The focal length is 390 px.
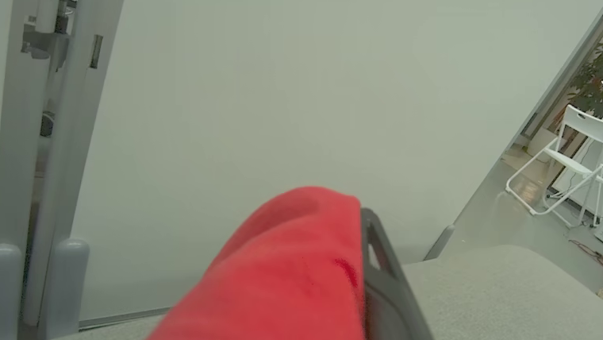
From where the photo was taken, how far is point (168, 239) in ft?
1.907

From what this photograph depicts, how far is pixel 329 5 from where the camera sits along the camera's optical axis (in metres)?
0.505

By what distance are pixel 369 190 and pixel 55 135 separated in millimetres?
533

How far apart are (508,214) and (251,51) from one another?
245.4cm

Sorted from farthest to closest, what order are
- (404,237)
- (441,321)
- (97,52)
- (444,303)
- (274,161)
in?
(404,237)
(274,161)
(444,303)
(441,321)
(97,52)

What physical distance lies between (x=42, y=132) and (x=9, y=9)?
0.122 metres

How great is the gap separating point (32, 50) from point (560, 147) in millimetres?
3490

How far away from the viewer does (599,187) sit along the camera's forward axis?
285.3 cm

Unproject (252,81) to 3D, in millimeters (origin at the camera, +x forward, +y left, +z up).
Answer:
(511, 62, 113)

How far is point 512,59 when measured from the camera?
79.0cm

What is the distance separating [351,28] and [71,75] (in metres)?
0.343

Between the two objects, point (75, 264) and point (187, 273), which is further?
point (187, 273)

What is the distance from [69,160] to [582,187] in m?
3.615

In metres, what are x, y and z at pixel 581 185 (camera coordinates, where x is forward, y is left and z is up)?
(2.937, -2.262, -0.123)

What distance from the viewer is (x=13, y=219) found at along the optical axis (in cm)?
45.3

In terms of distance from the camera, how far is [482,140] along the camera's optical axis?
910 mm

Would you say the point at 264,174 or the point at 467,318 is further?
the point at 264,174

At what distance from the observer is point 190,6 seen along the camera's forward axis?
426 millimetres

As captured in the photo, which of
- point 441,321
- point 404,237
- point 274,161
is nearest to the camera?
point 441,321

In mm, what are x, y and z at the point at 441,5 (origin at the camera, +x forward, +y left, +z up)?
(603, -220, 259)

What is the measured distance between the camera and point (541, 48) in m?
0.829

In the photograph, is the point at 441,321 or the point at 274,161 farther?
the point at 274,161

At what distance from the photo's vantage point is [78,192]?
18.62 inches
